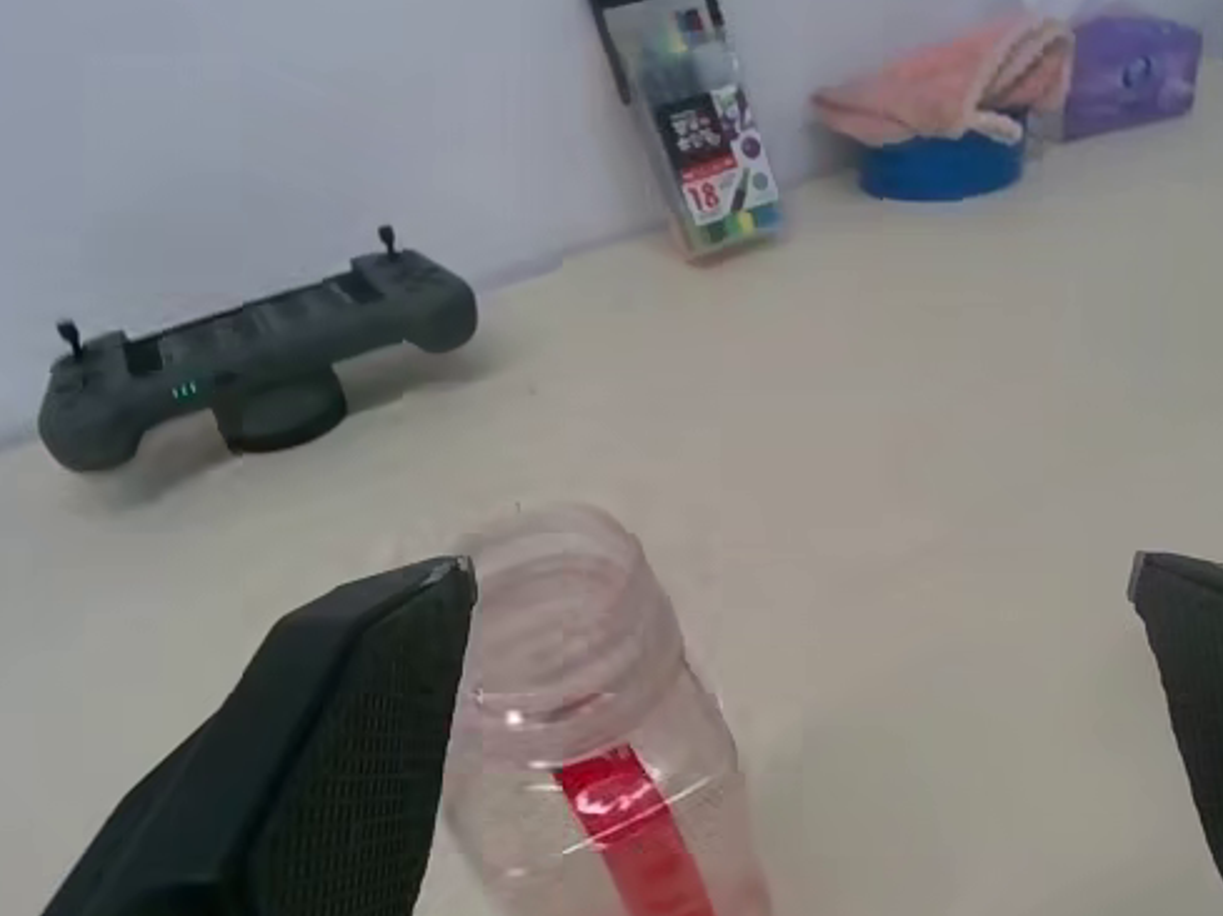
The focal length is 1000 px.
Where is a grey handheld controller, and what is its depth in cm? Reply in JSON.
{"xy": [253, 366], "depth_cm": 49.1}
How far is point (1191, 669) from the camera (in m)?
0.092
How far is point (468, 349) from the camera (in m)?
0.589
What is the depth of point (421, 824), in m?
0.086
